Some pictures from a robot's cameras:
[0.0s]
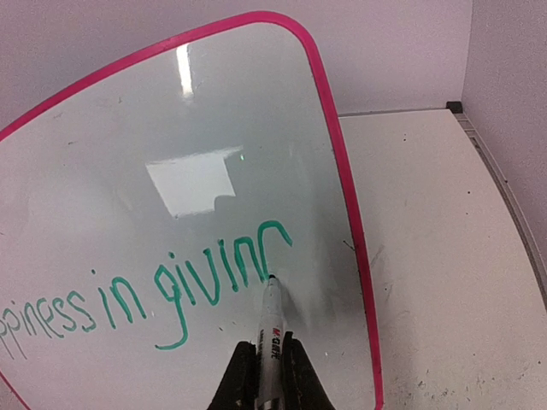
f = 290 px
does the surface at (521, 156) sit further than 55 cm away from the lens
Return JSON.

{"estimate": false}

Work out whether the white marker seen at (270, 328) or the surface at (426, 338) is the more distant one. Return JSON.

{"estimate": "surface at (426, 338)"}

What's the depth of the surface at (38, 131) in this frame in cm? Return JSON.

{"estimate_cm": 13.1}

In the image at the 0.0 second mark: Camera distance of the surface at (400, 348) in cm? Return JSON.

{"estimate_cm": 22.6}

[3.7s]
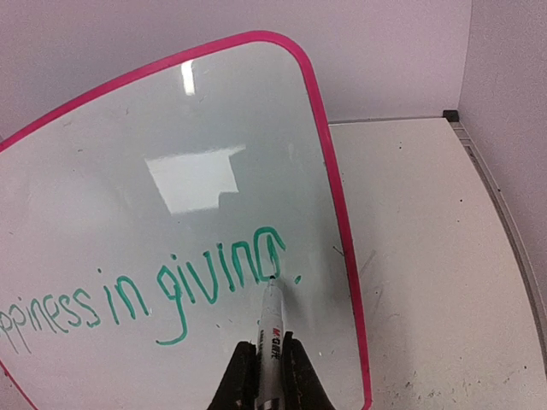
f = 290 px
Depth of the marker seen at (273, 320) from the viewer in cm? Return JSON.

{"estimate_cm": 10.4}

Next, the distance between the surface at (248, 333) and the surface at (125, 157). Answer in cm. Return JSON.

{"estimate_cm": 12.3}

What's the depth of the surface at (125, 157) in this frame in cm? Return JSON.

{"estimate_cm": 14.5}

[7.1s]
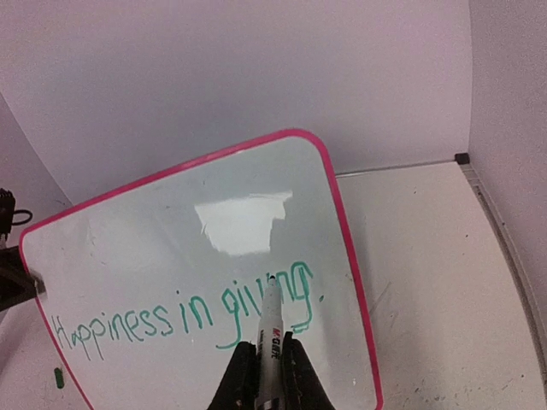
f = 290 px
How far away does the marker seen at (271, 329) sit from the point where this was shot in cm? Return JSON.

{"estimate_cm": 9.6}

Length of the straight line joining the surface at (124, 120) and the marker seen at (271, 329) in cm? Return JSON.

{"estimate_cm": 64.9}

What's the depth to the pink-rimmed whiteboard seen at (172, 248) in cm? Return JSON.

{"estimate_cm": 23.8}

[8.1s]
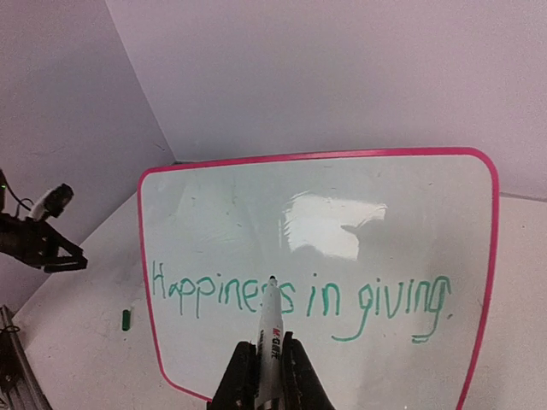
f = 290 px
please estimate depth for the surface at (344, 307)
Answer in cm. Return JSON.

{"estimate_cm": 23.0}

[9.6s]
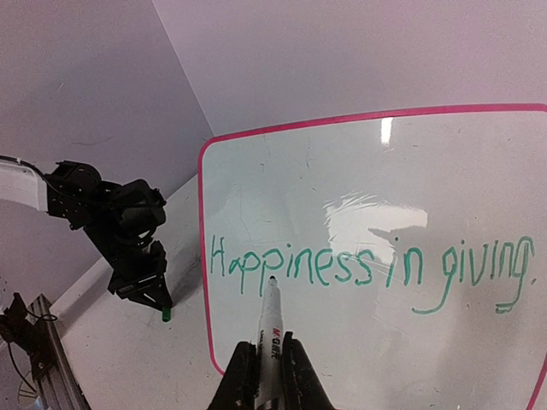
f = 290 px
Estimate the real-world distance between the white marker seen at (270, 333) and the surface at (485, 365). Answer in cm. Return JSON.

{"estimate_cm": 20.8}

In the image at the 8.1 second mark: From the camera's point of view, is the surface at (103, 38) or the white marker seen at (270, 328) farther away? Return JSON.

{"estimate": "surface at (103, 38)"}

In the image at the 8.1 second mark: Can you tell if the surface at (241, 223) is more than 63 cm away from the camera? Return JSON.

{"estimate": false}

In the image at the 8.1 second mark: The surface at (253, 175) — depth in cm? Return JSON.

{"estimate_cm": 25.6}

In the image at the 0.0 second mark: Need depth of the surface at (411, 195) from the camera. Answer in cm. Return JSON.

{"estimate_cm": 33.1}

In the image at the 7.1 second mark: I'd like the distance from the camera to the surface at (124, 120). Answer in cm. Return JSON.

{"estimate_cm": 60.0}

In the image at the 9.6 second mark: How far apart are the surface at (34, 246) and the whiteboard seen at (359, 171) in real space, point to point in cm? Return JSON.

{"estimate_cm": 78.5}

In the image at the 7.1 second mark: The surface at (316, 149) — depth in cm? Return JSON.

{"estimate_cm": 21.3}

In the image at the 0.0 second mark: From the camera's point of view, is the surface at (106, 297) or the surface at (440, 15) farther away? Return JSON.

{"estimate": "surface at (440, 15)"}

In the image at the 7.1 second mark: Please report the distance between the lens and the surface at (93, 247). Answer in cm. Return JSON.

{"estimate_cm": 25.1}

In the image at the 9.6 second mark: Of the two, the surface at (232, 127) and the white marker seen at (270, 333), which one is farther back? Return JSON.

{"estimate": "surface at (232, 127)"}

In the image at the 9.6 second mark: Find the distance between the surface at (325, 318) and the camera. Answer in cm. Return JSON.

{"estimate_cm": 25.0}

